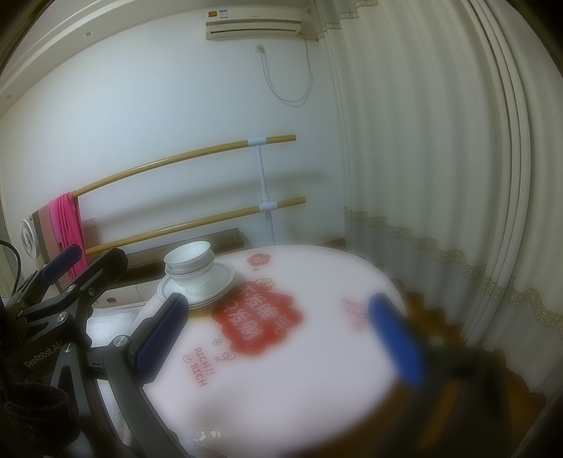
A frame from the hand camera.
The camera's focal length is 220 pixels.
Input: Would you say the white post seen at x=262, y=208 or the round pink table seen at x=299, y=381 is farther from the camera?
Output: the white post
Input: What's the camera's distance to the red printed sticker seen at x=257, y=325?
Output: 0.38 m
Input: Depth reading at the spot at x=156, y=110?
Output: 1.28 m
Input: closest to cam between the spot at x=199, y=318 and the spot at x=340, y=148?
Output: the spot at x=199, y=318
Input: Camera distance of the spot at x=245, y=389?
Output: 0.25 m
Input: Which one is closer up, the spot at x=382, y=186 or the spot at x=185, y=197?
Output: the spot at x=382, y=186
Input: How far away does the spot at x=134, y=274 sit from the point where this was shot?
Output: 1.34 m
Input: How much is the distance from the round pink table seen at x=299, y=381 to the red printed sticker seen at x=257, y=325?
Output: 0.15 m
